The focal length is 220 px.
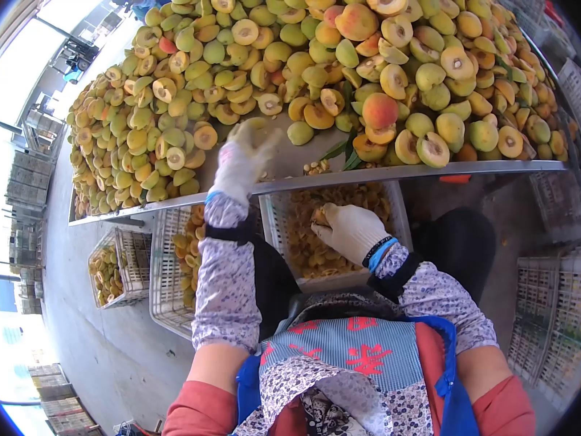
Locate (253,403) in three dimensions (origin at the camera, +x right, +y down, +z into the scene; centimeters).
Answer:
(-3.5, 18.7, 16.5)

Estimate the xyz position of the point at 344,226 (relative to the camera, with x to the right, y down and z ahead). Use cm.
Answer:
(8.3, 1.4, 33.5)

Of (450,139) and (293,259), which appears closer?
(450,139)

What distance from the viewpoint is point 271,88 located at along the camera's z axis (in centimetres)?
47.5

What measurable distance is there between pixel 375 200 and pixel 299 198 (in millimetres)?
270

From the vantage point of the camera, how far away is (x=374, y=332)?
0.785 ft

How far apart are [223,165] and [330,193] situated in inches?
16.89

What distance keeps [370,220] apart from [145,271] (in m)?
1.08

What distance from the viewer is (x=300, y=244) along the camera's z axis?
69.8cm

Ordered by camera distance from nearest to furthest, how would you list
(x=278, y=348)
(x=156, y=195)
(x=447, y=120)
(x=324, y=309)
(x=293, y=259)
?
(x=278, y=348), (x=447, y=120), (x=324, y=309), (x=156, y=195), (x=293, y=259)

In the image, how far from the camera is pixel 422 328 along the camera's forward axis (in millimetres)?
221

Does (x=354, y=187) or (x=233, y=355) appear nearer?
(x=233, y=355)

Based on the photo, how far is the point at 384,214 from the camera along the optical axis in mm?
647

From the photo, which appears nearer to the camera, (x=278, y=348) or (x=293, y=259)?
(x=278, y=348)

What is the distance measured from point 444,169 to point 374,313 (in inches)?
11.01

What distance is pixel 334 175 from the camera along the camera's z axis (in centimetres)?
37.9

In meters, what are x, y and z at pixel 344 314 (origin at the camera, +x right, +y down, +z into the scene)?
(0.097, 0.172, 0.366)

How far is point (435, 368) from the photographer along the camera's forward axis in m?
0.15

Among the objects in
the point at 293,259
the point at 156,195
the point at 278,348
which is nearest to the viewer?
the point at 278,348

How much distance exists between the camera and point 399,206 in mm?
492

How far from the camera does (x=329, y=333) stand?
0.26 meters

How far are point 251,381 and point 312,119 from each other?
44.8 cm

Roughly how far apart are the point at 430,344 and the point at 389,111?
341mm
